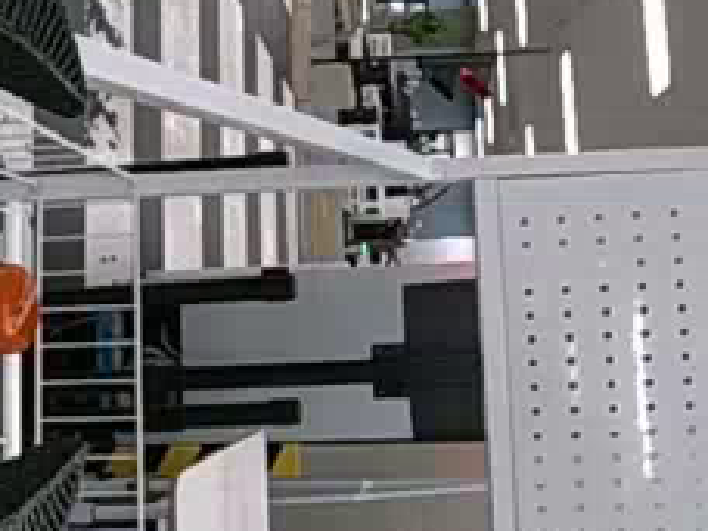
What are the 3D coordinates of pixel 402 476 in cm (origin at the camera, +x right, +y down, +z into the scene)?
(14.8, 64.9, 205.4)

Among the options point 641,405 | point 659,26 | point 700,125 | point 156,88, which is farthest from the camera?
point 659,26

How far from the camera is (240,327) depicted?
2.164 meters

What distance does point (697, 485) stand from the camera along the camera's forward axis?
443mm

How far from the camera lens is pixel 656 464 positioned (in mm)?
444

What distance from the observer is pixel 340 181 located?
0.483m

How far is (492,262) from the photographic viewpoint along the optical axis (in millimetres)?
463

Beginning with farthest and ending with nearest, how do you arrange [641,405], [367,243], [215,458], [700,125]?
[367,243] > [700,125] > [215,458] > [641,405]

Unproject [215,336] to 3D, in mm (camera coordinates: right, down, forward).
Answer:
(-445, 231, 2167)

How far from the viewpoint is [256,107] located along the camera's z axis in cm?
34.5

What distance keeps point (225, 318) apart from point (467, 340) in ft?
3.390

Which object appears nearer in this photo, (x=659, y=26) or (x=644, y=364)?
(x=644, y=364)

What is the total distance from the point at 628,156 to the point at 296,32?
5900 millimetres

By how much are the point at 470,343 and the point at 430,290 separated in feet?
0.513

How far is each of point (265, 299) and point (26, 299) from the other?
135.2cm

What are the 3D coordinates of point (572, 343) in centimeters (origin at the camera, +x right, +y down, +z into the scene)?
(14.8, 5.2, 45.3)

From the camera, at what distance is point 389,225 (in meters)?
8.159

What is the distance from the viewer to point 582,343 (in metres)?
0.453

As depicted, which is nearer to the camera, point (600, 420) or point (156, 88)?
point (156, 88)

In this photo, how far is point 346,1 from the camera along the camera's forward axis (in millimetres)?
6816

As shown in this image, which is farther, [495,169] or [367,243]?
[367,243]

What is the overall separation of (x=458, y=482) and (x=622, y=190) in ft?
5.611

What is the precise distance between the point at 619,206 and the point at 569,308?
79mm
